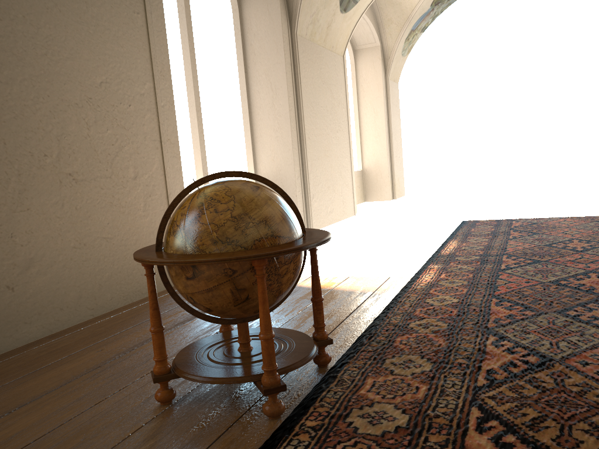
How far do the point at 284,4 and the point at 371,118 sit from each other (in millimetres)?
7896

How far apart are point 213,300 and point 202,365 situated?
0.49 metres

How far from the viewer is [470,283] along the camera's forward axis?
5.60 meters

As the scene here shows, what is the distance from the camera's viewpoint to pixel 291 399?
127 inches

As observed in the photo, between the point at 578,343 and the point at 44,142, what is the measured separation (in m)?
5.02

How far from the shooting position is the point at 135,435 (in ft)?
9.65

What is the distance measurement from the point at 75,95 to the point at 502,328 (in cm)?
477

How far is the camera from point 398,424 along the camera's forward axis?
9.02 feet

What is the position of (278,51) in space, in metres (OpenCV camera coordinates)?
(-0.42, -3.72, 10.53)

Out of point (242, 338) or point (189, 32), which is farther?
point (189, 32)

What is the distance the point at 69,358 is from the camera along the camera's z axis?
4.38 m

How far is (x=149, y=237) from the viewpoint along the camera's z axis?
6496 millimetres

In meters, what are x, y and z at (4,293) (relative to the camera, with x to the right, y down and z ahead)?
(-2.67, 0.53, 4.70)

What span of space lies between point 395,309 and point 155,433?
8.60ft

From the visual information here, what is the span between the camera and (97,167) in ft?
18.8

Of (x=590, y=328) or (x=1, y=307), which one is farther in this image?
(x=1, y=307)

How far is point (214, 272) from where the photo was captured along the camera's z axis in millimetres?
2989

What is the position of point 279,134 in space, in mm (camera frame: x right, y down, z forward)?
(-420, -2098, 10798)

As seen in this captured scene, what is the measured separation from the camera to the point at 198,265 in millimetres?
3004

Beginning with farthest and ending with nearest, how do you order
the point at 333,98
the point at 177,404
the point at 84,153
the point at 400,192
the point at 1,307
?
the point at 400,192 → the point at 333,98 → the point at 84,153 → the point at 1,307 → the point at 177,404

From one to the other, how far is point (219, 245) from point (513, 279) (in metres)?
3.87

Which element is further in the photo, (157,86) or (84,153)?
(157,86)

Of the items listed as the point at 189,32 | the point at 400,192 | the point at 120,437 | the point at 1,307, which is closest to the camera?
the point at 120,437
